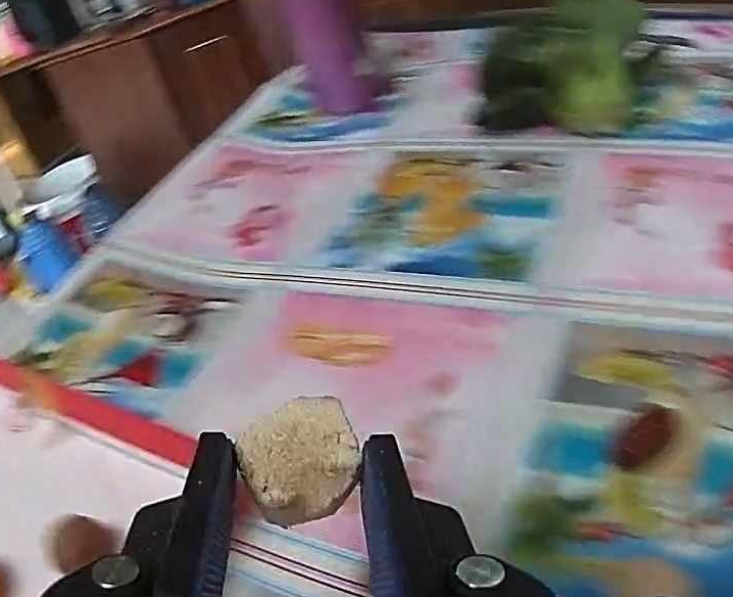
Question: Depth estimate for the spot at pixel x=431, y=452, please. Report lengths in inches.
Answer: 9.3 in.

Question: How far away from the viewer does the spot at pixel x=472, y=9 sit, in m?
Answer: 1.187 m.

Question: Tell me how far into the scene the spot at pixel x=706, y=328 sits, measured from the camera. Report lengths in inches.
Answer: 9.6 in.

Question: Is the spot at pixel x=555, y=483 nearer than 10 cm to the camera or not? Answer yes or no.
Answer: No.

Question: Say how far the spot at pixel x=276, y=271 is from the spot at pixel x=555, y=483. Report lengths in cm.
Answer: 20.3 cm.

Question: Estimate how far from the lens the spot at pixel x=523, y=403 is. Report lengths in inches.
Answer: 9.6 in.

